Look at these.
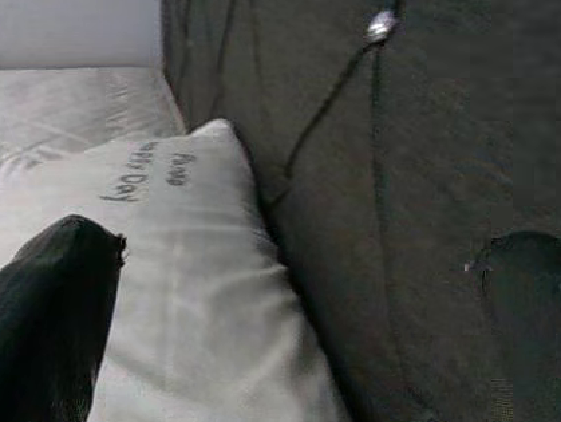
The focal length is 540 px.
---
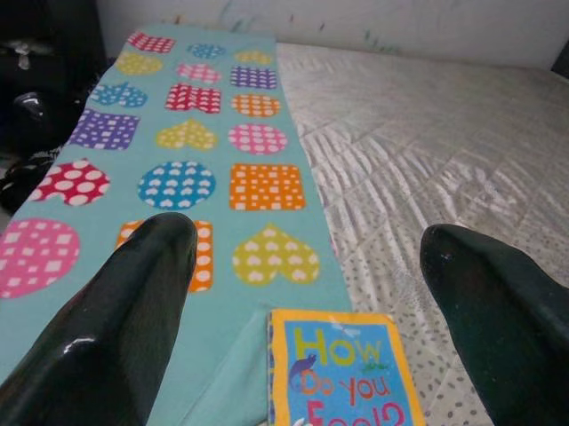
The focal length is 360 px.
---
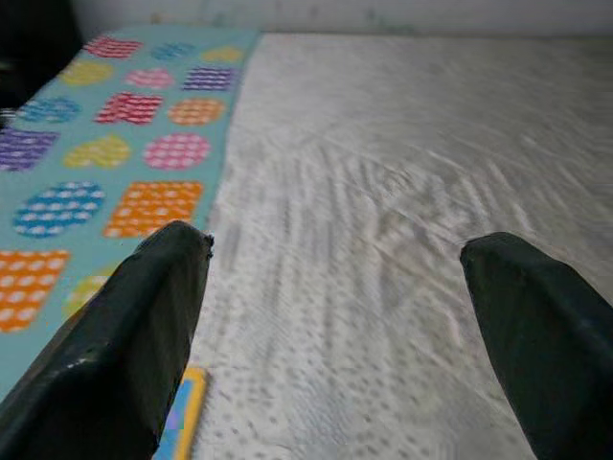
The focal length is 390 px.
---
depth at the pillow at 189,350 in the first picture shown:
30.5 centimetres
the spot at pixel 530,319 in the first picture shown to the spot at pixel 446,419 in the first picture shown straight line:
20.6 centimetres
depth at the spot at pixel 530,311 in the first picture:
8.6 centimetres
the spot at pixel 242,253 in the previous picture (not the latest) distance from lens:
50.9 centimetres
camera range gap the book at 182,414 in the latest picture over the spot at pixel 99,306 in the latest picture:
32.0 centimetres
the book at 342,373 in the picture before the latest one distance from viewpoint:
38.7 centimetres
